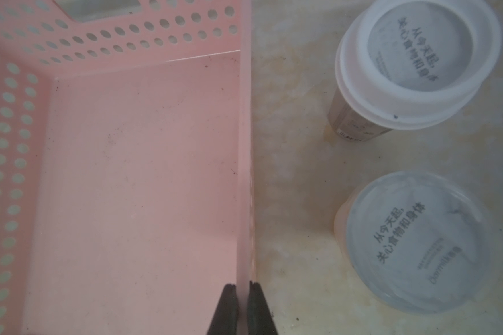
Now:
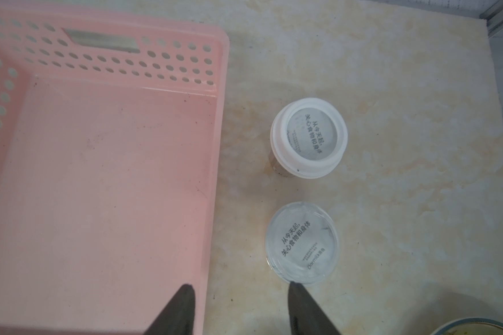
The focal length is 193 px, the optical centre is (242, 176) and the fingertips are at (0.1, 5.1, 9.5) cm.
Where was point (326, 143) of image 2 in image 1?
[445, 61]
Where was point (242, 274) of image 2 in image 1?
[308, 284]
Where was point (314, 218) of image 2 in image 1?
[431, 195]
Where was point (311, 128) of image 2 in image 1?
[410, 42]
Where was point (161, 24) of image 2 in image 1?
out of view
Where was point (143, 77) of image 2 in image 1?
[154, 47]
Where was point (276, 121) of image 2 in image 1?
[344, 42]
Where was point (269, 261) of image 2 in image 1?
[356, 271]
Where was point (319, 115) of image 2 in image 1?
[425, 13]
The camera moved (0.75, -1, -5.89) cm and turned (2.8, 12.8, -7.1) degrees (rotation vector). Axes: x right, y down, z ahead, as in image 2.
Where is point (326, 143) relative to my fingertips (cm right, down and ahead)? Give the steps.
Match in image 1: (445, 61)
Lens distortion: small
Without the rotation = (445, 61) rotated by (-2.8, -12.8, 7.1) degrees = (376, 110)
Shift in x = 376 - 326 = 50 px
Pixels from centre = 376 - 242 = 134 px
Depth = (focal length * move right - pixels from centre * move ahead) / shift = (193 * 0.75 - 134 * (-5.89)) / 50 = (144.75 - (-789.26)) / 50 = 934.01 / 50 = 18.7 cm
Right of the camera ≈ 8.2 cm
Down from the camera ≈ -3.0 cm
Offset = (right, down, depth) - fingertips = (8.2, -3.0, 18.7) - (0.1, 5.1, 9.5) = (8.1, -8.1, 9.2) cm
Would the fingertips close on that exact spot? no
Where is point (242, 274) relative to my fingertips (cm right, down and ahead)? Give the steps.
Match in image 1: (308, 284)
Lens distortion: small, but non-square pixels can throw off triangulation
Depth by eye ≈ 22.0 cm
Right of the camera ≈ 0.0 cm
Down from the camera ≈ 10.4 cm
Offset = (right, down, depth) - fingertips = (0.0, 10.4, 22.0) - (0.1, 5.1, 9.5) = (-0.1, 5.3, 12.5) cm
Would the fingertips close on that exact spot? no
